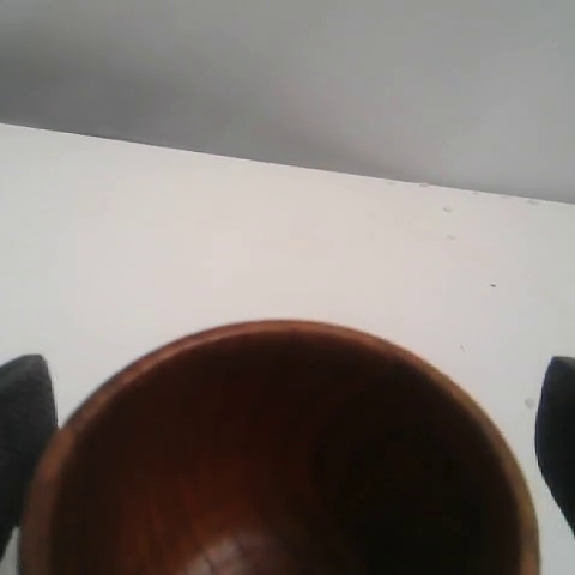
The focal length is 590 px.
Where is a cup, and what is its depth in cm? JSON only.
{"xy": [276, 468], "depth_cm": 11.8}
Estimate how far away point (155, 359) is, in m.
0.091
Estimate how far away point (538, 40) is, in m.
0.295
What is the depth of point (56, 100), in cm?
40.7
